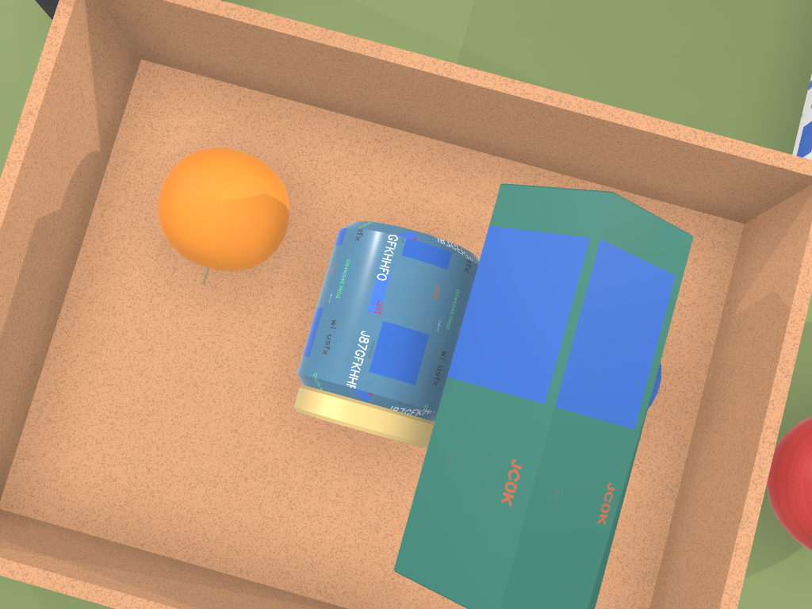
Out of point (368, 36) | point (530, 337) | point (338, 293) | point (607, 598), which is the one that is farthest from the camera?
point (368, 36)

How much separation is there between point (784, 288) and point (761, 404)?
2.40 inches

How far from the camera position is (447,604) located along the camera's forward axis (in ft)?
1.967

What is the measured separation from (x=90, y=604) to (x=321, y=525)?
5.62 inches

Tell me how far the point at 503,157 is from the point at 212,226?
0.186 m

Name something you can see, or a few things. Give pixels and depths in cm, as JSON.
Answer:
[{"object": "box", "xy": [544, 400], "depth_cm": 47.1}]

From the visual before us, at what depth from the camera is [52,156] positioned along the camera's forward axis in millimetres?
544

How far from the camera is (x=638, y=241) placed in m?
0.491

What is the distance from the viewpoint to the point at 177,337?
0.617 m

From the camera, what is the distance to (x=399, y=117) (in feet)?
1.989

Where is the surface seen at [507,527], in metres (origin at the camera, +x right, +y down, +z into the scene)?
(0.046, 0.102, 0.469)

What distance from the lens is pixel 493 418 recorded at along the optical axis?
19.30 inches

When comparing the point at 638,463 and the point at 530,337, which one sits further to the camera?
the point at 638,463

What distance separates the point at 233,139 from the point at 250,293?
0.316 ft

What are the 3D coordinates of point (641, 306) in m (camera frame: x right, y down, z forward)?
(0.114, 0.001, 0.499)

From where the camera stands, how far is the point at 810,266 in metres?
0.504

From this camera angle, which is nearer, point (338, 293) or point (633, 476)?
point (338, 293)

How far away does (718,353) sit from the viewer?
0.605 metres
